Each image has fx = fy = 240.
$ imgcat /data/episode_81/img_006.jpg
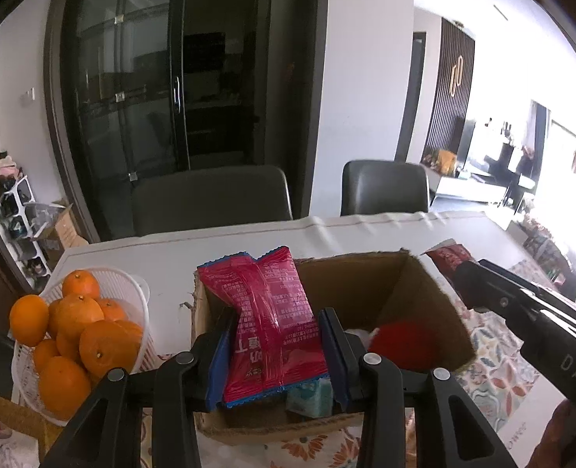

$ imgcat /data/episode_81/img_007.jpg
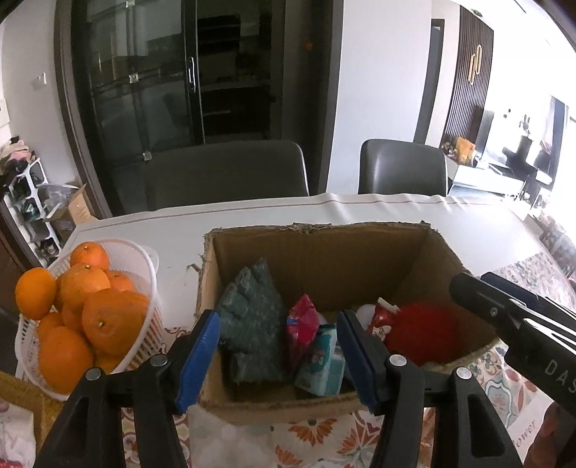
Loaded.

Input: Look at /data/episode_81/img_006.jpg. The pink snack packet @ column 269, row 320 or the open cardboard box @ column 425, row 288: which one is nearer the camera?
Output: The pink snack packet.
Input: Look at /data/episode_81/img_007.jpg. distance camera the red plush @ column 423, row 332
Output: 176mm.
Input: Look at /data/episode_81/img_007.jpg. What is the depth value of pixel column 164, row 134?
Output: 1174mm.
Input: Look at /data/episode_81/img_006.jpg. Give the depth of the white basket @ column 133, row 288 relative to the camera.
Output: 278mm.
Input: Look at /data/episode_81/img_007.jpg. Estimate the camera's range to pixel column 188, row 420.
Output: 189mm.
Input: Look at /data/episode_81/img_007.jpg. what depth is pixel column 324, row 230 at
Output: 217mm.
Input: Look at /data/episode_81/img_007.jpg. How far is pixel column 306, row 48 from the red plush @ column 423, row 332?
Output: 1510mm.
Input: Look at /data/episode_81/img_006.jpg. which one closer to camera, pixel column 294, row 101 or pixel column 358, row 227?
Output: Pixel column 358, row 227.
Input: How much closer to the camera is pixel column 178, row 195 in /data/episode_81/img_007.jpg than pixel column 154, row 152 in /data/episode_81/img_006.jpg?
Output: 680mm.
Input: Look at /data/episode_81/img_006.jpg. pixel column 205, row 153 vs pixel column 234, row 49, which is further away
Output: Pixel column 205, row 153.
